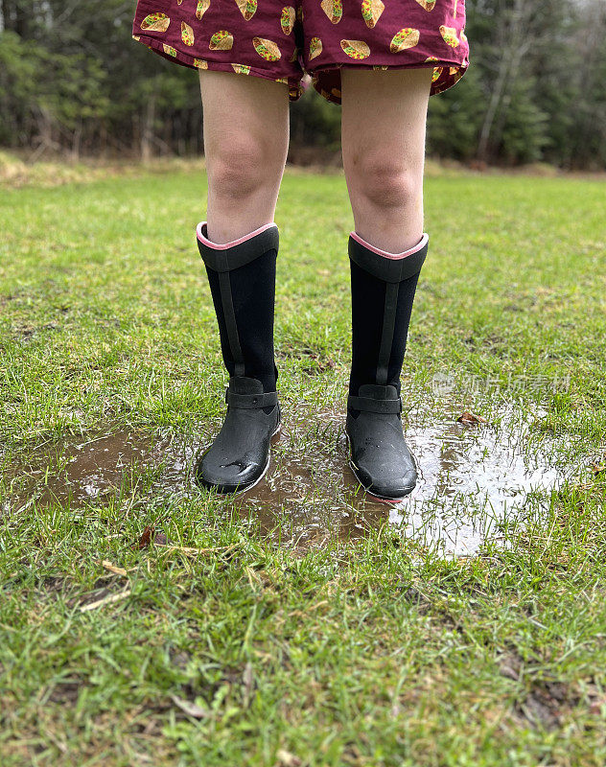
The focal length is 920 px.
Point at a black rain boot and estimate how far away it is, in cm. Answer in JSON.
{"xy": [243, 358], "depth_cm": 123.4}
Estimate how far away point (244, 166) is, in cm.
114.3
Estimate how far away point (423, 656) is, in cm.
93.2
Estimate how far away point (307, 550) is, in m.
1.076
